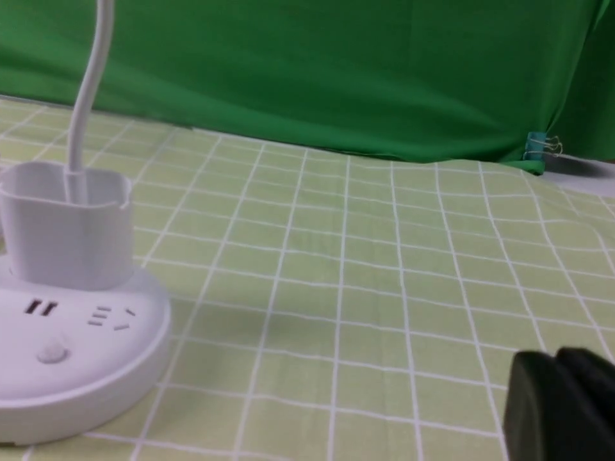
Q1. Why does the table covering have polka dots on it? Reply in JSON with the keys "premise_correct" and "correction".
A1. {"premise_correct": false, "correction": "The table covering has a grid of pale lines, not polka dots."}

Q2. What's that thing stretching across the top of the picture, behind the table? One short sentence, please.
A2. It is a green fabric sheet hanging like a backdrop.

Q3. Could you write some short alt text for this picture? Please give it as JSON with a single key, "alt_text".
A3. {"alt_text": "A pale device with a rounded base and an upright stem stands at the left of a checked table covering, with a dark gripper part in the lower right corner."}

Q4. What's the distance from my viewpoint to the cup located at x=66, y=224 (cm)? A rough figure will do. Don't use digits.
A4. thirty-two centimetres

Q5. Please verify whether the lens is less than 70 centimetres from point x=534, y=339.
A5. yes

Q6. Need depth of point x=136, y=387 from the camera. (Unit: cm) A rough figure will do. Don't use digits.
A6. thirty-one centimetres

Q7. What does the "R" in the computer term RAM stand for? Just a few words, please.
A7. Random, as in random-access memory

